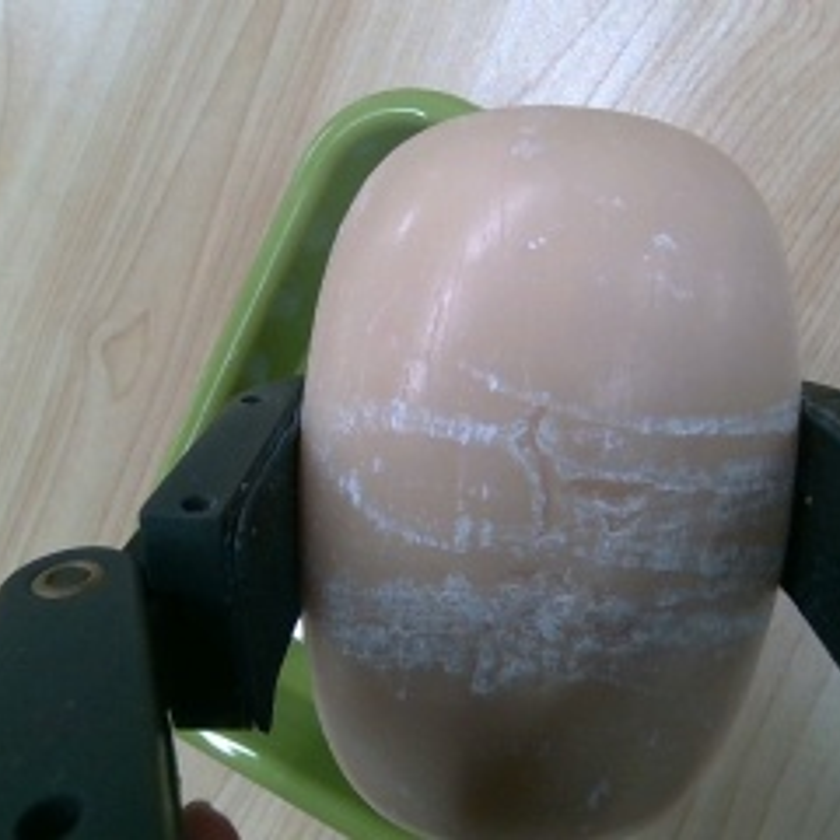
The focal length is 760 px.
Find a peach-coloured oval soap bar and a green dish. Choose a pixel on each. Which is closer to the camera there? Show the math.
Peach-coloured oval soap bar: pixel (551, 400), depth: about 6.5 cm
Green dish: pixel (285, 761), depth: about 14.0 cm
Compare the depths: 6.5 < 14.0
Closer: peach-coloured oval soap bar
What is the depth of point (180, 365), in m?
0.18
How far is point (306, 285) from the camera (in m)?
0.14
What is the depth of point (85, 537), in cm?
18.2
